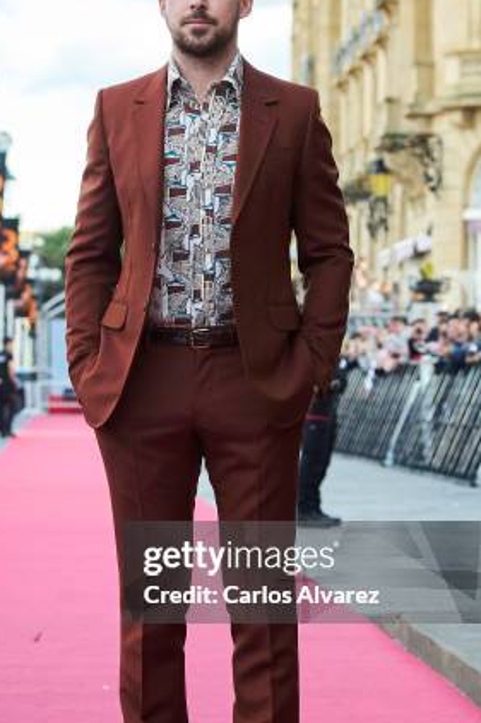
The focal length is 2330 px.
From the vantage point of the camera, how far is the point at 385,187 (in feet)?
181

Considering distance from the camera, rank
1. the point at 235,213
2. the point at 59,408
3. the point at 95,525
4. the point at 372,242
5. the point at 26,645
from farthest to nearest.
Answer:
the point at 59,408 > the point at 372,242 > the point at 95,525 > the point at 26,645 > the point at 235,213

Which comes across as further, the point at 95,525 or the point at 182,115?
the point at 95,525

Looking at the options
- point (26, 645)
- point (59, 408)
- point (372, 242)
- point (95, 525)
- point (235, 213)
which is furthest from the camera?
point (59, 408)

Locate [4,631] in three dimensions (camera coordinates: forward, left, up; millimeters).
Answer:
(10763, 1095, -1250)

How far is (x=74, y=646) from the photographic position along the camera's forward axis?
10.2 m

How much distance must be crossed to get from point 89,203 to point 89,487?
19.6m

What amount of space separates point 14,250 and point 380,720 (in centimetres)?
5510

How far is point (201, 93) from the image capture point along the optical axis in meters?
5.58

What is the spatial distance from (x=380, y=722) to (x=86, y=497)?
15.0 meters

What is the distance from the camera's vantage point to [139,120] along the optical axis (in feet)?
18.1

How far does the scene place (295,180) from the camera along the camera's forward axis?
5557 mm

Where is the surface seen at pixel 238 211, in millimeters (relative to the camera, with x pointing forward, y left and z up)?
(5409, 4, 347)

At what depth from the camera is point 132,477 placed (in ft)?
18.0

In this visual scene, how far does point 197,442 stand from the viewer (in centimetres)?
553

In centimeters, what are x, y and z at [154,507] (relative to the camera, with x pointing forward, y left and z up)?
(550, 20, -35)

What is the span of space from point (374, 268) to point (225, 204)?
197ft

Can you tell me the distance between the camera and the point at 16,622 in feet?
36.6

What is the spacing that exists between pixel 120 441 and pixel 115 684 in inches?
146

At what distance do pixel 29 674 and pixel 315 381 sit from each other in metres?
4.07

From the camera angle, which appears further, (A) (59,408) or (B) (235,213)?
(A) (59,408)

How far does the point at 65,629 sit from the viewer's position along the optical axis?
10846mm

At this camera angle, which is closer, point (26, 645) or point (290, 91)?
point (290, 91)
